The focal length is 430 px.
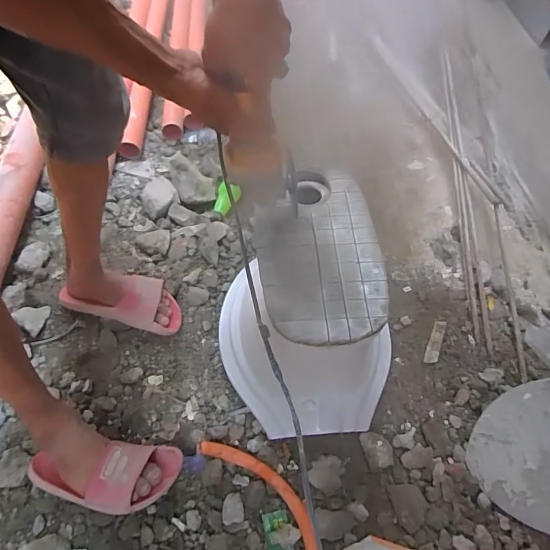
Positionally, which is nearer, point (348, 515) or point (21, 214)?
point (348, 515)

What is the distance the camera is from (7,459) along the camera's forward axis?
700 mm

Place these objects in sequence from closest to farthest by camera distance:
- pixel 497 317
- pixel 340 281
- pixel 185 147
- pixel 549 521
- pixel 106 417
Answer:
pixel 340 281
pixel 549 521
pixel 106 417
pixel 497 317
pixel 185 147

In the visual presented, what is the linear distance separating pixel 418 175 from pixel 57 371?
3.199ft

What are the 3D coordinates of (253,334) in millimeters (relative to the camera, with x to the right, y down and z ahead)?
(-40, 110, 808)

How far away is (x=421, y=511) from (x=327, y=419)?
209 mm

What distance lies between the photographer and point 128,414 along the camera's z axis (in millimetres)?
788

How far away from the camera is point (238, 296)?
34.87 inches

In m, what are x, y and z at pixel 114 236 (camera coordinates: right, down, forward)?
(-0.373, -0.089, 1.001)

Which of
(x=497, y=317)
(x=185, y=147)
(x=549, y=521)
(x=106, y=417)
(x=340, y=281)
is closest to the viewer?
(x=340, y=281)

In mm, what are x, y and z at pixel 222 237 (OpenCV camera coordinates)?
(-124, -88, 1011)

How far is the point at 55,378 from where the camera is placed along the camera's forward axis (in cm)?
80.9

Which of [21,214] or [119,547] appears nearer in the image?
[119,547]

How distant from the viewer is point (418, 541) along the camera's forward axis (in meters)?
0.682

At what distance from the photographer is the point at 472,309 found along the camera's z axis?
95.9 centimetres

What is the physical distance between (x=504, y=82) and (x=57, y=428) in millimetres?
1307

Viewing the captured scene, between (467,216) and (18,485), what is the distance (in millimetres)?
1050

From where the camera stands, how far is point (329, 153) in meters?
1.339

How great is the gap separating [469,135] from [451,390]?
2.474 ft

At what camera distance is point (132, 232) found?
1013 mm

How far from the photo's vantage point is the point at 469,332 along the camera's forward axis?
93.7 cm

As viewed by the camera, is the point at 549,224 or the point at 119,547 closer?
the point at 119,547

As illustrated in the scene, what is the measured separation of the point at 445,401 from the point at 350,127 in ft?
2.883
